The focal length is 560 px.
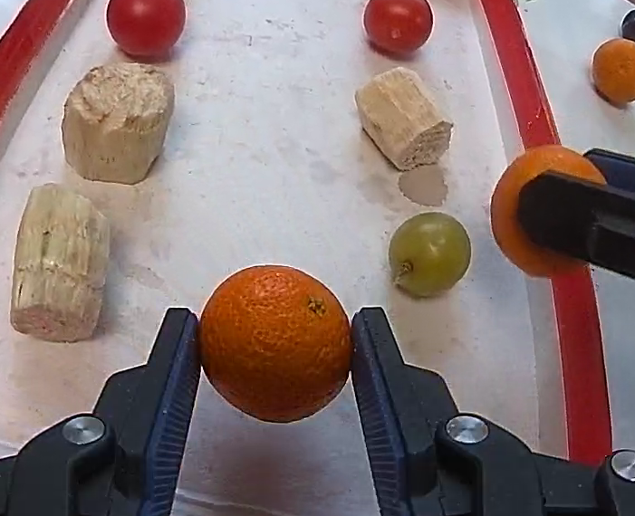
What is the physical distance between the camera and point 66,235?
0.132 m

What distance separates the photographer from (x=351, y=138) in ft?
0.689

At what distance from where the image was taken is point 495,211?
5.75 inches

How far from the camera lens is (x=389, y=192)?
0.661ft

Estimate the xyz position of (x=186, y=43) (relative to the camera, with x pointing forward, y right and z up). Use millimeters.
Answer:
(215, -54, 89)

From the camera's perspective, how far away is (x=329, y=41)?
0.236 meters

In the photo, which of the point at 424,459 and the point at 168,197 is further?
the point at 168,197

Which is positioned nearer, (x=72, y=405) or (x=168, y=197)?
(x=72, y=405)

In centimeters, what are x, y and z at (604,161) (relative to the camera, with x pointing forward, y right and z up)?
(14.3, 8.3, 2.5)

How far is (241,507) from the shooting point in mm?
138

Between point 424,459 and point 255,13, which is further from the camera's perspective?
point 255,13

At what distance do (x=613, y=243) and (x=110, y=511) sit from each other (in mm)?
111

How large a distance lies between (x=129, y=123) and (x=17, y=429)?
0.095 metres

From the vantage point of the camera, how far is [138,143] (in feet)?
0.537

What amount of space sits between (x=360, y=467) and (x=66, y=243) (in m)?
0.100

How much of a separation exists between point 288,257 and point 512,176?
0.074 metres

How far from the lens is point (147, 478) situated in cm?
7.5

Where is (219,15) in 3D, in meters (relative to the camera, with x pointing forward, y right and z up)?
(0.229, -0.043, 0.107)

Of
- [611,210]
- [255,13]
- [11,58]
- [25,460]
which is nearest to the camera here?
[25,460]

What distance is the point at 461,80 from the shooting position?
0.247 metres

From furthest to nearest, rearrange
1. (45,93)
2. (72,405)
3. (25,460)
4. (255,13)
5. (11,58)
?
(255,13) → (45,93) → (11,58) → (72,405) → (25,460)

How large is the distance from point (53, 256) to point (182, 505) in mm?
73
